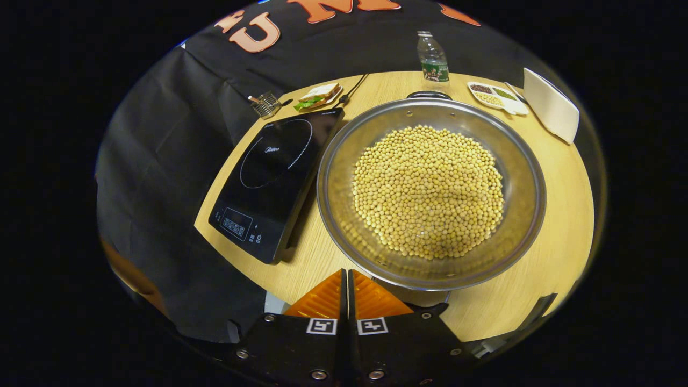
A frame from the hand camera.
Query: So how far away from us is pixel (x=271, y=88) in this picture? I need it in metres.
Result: Somewhere near 0.604 metres.
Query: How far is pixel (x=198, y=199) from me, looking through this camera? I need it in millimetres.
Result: The depth is 730 millimetres.
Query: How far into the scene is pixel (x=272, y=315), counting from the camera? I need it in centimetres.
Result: It's 6.6 centimetres away.
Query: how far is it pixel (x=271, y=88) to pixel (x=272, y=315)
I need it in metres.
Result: It's about 0.937 metres.
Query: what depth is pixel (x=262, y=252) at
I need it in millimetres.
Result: The camera is 240 millimetres from pixel (x=262, y=252).
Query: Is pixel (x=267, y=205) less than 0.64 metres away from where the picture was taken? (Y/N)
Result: Y
